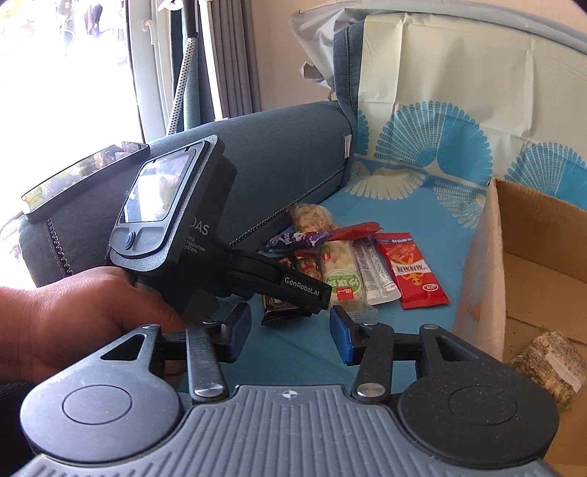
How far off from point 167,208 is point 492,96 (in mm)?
613

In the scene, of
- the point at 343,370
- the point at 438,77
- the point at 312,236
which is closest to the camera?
the point at 343,370

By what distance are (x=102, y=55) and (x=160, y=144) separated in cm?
88.7

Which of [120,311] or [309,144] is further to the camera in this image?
[309,144]

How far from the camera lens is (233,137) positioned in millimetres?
353

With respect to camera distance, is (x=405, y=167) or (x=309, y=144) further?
(x=405, y=167)

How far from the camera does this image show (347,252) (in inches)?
13.26

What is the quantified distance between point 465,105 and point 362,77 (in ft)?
0.793

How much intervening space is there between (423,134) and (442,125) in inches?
1.95

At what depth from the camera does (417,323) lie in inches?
10.56

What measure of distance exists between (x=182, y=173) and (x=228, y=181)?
3.0 cm

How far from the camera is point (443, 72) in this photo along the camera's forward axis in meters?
0.426

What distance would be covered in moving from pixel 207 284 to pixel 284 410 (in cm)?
13.7

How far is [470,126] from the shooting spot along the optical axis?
43.9cm

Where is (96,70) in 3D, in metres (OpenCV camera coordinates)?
(-0.735, -0.665, 0.681)

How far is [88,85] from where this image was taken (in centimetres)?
69.1

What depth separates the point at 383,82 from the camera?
1.651ft

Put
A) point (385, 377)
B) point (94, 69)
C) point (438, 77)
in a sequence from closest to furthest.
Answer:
point (385, 377) < point (438, 77) < point (94, 69)

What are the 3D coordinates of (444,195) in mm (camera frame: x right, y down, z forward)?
(314, -104, 492)

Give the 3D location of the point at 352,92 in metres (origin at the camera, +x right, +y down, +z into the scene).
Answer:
(0.145, -0.361, 0.560)

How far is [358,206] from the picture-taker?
484mm

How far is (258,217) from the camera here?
1.248 ft

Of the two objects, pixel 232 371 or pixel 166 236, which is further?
pixel 232 371
